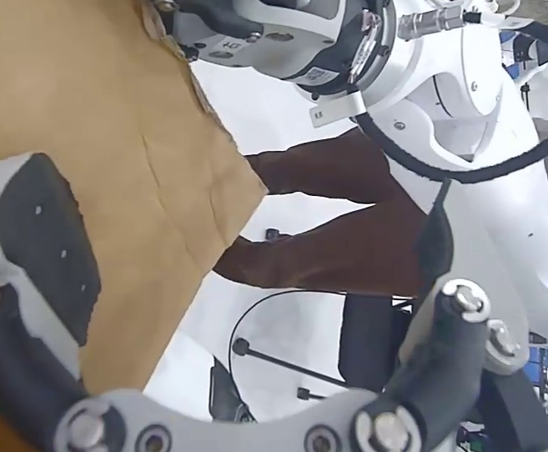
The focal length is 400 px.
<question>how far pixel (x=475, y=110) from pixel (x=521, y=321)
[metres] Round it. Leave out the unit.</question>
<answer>0.19</answer>
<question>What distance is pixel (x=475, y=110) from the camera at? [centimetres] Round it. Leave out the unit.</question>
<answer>24</answer>
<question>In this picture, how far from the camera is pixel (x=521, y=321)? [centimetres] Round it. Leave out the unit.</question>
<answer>9</answer>
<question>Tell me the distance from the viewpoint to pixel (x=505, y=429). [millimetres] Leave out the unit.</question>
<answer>79</answer>
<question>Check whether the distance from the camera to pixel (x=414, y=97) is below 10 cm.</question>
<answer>No.</answer>
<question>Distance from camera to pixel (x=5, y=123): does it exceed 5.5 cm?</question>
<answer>Yes.</answer>
